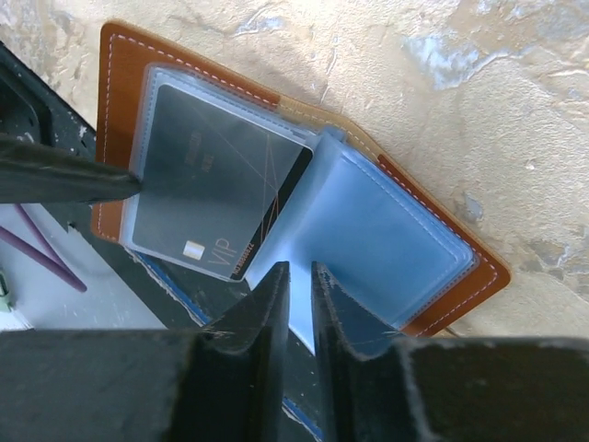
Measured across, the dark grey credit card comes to 5.4 centimeters.
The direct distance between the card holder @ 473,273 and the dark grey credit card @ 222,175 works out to 9.3 centimeters.
